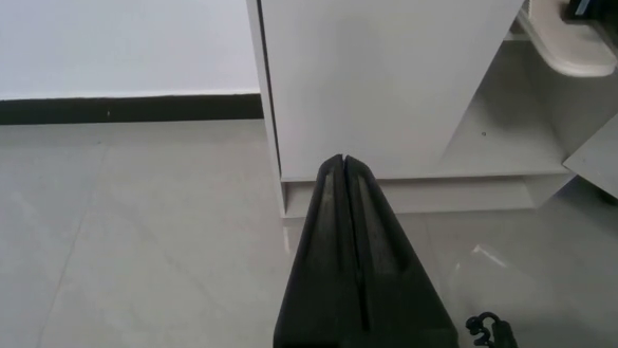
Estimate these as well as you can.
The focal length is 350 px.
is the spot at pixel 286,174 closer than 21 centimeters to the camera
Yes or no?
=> no
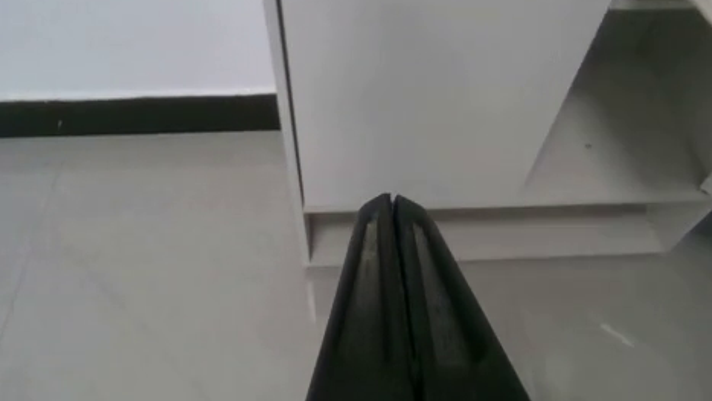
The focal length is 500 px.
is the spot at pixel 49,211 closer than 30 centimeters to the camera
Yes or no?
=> no
